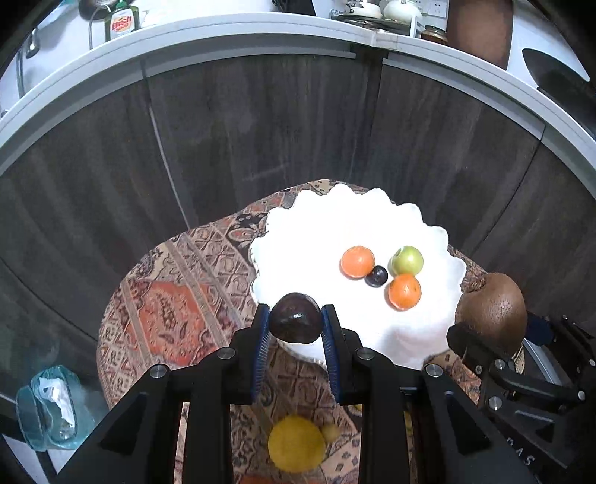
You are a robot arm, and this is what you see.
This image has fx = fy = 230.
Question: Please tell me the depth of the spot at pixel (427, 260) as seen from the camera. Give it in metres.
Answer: 0.30 m

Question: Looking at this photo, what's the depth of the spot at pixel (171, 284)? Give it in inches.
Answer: 12 in

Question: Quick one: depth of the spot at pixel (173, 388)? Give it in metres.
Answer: 0.06 m

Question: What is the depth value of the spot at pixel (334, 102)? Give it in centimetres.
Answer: 40 cm

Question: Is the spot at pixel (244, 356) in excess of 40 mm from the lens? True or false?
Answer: true

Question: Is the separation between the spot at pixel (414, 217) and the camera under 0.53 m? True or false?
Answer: true

